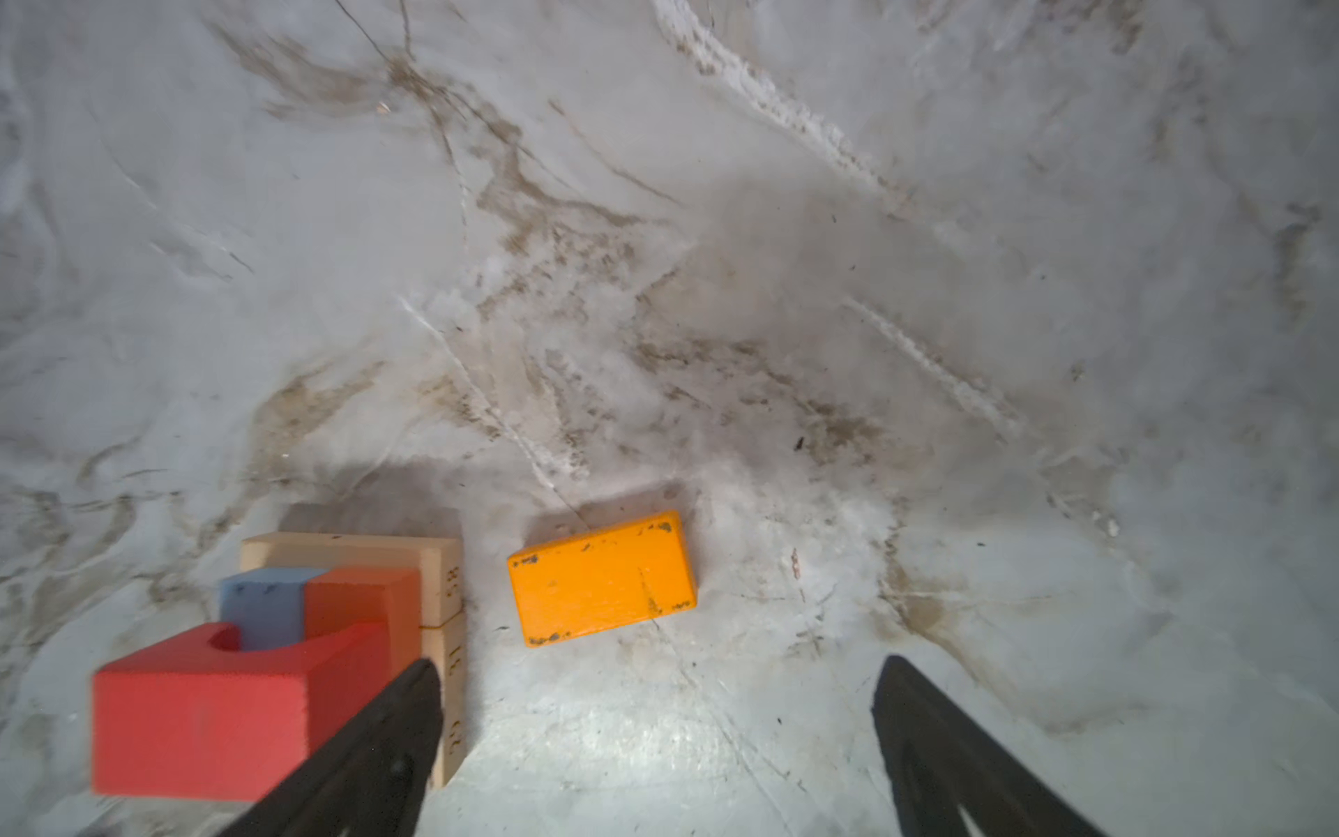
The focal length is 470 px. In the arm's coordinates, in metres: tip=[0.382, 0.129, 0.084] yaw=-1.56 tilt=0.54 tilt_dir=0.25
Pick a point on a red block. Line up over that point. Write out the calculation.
Red block: at (203, 713)
Going straight down, the gripper lands at: (678, 596)
Offset right in the image ≈ -0.108 m
Offset up in the image ≈ -0.015 m
Image right, in the arm's axes = (cos(yaw), sin(yaw)) = (cos(-1.56), sin(-1.56)) = (0.011, -1.000)
Image up, in the arm's axes = (-sin(yaw), cos(yaw)) = (1.000, 0.011)
Move = offset right × image right + offset up × image up = -0.108 × (0.011, -1.000) + (-0.015) × (1.000, 0.011) = (-0.016, 0.108) m
New position = tip + move = (0.382, 0.129) + (-0.016, 0.108) = (0.366, 0.237) m
Distance to move = √((-0.016)² + 0.108²) = 0.109 m
Lined up already (within 0.02 m)? 0.109 ≥ 0.02, so no
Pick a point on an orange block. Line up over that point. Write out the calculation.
Orange block: at (601, 577)
Going straight down, the gripper lands at: (678, 596)
Offset right in the image ≈ -0.025 m
Offset up in the image ≈ 0.005 m
Image right, in the arm's axes = (cos(yaw), sin(yaw)) = (cos(-1.56), sin(-1.56)) = (0.011, -1.000)
Image up, in the arm's axes = (-sin(yaw), cos(yaw)) = (1.000, 0.011)
Move = offset right × image right + offset up × image up = -0.025 × (0.011, -1.000) + 0.005 × (1.000, 0.011) = (0.005, 0.025) m
New position = tip + move = (0.382, 0.129) + (0.005, 0.025) = (0.387, 0.154) m
Distance to move = √(0.005² + 0.025²) = 0.025 m
Lined up already (within 0.02 m)? 0.025 ≥ 0.02, so no
